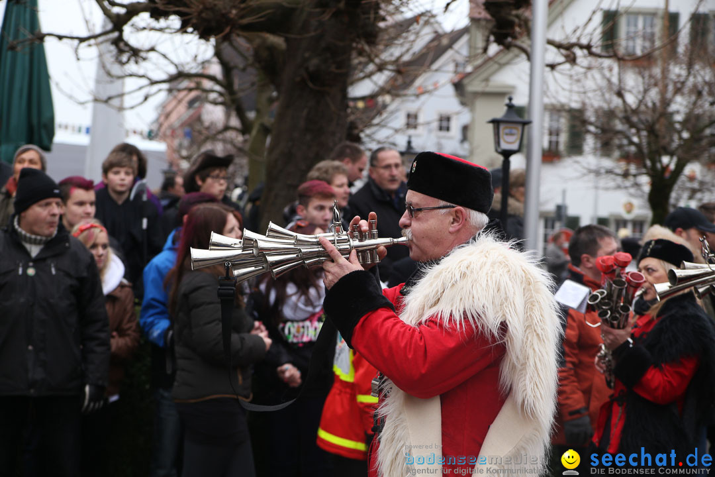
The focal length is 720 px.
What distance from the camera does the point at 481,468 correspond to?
2523 millimetres

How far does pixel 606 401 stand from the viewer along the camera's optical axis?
4.88 meters

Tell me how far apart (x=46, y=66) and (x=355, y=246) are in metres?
7.06

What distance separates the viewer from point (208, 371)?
14.0ft

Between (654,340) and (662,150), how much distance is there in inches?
464

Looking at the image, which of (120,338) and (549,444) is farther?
(120,338)

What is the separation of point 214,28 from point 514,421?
4.67 metres

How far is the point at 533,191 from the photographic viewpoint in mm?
6668

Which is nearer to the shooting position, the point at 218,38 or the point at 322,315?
the point at 322,315

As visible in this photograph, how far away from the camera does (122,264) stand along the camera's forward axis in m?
5.60

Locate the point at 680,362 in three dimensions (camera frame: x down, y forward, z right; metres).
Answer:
(0.71, 4.11, 1.85)

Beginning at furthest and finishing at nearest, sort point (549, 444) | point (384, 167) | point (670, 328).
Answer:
point (384, 167)
point (670, 328)
point (549, 444)

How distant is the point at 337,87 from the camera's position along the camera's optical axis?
728cm

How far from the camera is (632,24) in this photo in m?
23.2

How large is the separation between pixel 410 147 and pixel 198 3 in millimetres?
5484

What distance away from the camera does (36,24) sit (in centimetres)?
802

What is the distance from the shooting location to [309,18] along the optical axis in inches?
271

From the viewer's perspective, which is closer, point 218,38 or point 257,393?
point 257,393

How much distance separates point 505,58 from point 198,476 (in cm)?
2110

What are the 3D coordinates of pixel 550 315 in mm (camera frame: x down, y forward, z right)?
(290, 2697, 726)

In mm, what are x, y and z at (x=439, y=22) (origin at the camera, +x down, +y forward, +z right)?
(-2397, 7977, 909)

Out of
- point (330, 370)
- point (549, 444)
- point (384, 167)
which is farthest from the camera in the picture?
point (384, 167)

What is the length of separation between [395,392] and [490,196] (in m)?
0.87
